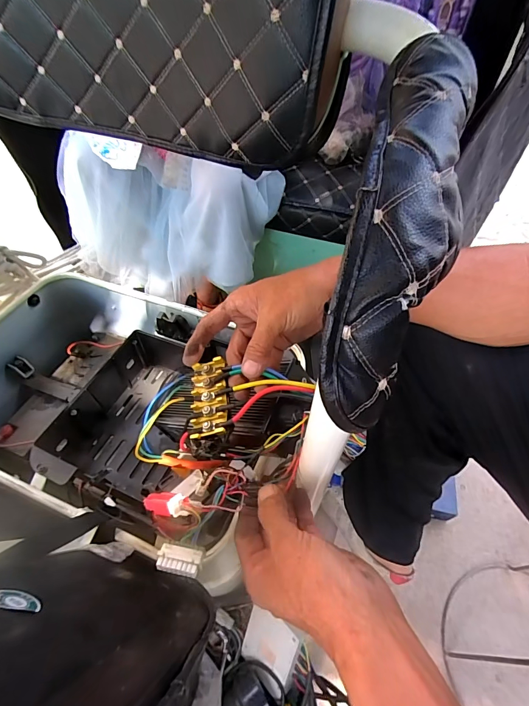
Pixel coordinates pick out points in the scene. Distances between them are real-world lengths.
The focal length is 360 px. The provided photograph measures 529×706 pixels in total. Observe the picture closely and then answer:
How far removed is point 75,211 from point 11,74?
0.970ft

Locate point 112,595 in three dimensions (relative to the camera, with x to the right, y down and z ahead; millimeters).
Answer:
(-115, 184, 274)

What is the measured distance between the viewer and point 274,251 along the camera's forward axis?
0.771 metres

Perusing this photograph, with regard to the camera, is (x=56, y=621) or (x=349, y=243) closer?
(x=349, y=243)

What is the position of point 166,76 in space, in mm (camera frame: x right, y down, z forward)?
(-87, -246, 321)

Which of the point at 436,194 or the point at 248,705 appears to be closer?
the point at 436,194

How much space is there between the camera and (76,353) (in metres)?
0.655

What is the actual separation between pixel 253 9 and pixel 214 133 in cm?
9.9

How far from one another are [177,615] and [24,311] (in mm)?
520

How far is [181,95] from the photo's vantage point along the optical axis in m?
0.328

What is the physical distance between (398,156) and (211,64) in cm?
19.6

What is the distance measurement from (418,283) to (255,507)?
9.39 inches

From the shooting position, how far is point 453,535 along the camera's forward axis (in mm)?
853

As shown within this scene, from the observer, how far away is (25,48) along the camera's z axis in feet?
1.134

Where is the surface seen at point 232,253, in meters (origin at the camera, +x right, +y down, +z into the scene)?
(-0.058, -0.179, 0.652)

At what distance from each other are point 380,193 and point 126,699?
27.8 centimetres

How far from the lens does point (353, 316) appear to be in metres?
0.187

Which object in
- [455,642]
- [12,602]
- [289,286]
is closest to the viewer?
[12,602]

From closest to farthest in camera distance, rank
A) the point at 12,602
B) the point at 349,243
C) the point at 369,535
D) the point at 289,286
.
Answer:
the point at 349,243 < the point at 12,602 < the point at 289,286 < the point at 369,535

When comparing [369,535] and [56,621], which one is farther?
[369,535]

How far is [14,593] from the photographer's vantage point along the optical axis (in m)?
0.217

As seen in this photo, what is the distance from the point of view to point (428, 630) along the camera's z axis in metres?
0.736

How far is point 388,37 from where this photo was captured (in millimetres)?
275
